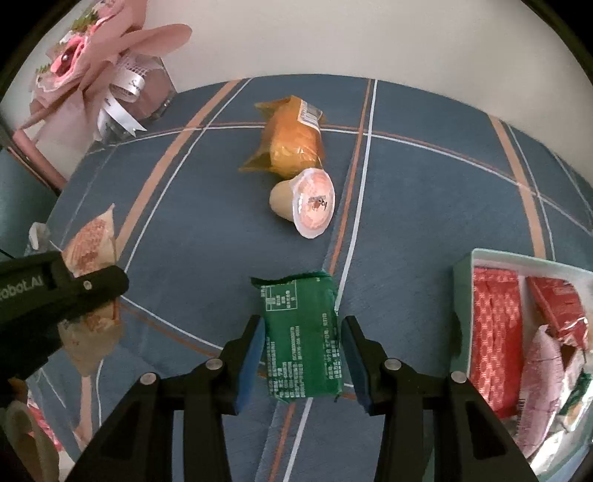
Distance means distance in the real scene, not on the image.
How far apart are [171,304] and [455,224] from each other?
10.07 inches

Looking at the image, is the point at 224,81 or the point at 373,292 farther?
the point at 224,81

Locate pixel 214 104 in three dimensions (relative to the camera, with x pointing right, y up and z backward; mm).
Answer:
(-136, 247, -283)

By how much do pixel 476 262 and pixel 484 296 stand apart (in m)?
0.027

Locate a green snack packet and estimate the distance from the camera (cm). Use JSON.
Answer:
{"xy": [301, 333], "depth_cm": 12.6}

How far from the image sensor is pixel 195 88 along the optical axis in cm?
33.1

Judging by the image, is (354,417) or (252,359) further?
(354,417)

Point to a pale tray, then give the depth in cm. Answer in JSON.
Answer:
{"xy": [463, 266], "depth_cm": 13.3}

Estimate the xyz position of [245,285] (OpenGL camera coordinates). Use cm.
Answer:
(-4.1, -2.0, -17.0)

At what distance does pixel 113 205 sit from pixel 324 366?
0.327 meters

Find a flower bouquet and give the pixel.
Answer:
(100, 73)

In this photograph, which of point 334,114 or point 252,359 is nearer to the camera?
point 252,359

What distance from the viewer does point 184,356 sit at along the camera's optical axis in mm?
154

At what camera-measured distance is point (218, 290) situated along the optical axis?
171mm

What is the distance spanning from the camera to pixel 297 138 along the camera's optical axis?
0.162m

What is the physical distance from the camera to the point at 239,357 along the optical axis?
3.28 inches

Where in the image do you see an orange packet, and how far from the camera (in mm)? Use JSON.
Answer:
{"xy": [292, 142], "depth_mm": 161}

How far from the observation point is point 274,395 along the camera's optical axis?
11.8 cm

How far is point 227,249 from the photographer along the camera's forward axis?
183 mm

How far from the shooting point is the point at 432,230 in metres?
0.165

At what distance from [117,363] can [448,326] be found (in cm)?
29.5

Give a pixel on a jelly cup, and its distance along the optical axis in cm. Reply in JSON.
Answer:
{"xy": [305, 201], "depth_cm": 15.3}
